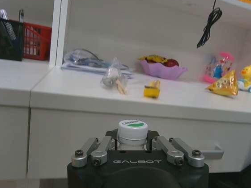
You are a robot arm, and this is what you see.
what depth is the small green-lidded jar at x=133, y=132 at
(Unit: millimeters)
about 176 mm
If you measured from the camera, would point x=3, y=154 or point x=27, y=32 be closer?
point x=3, y=154
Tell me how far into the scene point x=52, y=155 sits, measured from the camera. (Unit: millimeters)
about 286 mm
